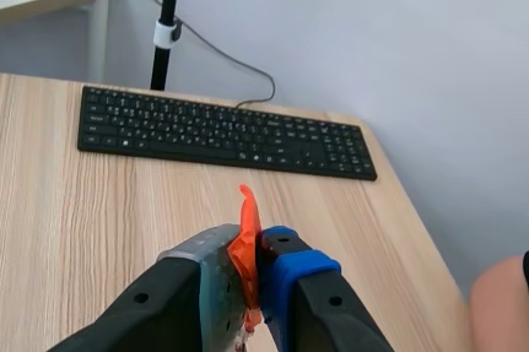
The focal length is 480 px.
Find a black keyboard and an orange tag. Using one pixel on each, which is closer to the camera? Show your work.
Black keyboard: pixel (127, 124), depth ≈ 61.3 cm
Orange tag: pixel (241, 250), depth ≈ 11.8 cm
Compare the depths: 11.8 < 61.3
Closer: orange tag
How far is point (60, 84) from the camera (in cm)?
64.3
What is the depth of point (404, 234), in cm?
66.4
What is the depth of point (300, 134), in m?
0.72
